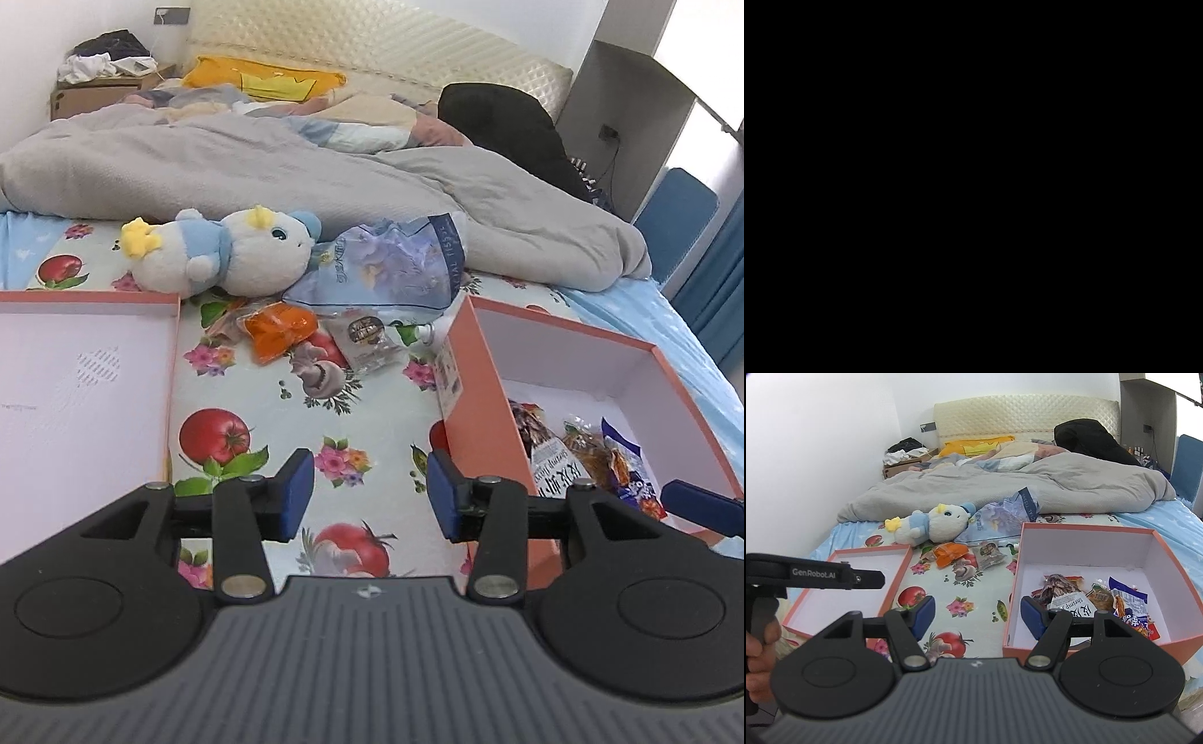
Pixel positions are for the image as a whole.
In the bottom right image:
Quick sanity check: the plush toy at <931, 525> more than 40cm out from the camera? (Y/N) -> Y
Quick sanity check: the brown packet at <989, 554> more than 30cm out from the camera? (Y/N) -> Y
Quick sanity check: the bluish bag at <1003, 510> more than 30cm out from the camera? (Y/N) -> Y
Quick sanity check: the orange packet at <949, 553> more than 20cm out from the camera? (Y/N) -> Y
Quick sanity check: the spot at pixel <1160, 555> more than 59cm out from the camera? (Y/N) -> N
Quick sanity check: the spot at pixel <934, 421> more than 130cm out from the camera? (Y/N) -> Y
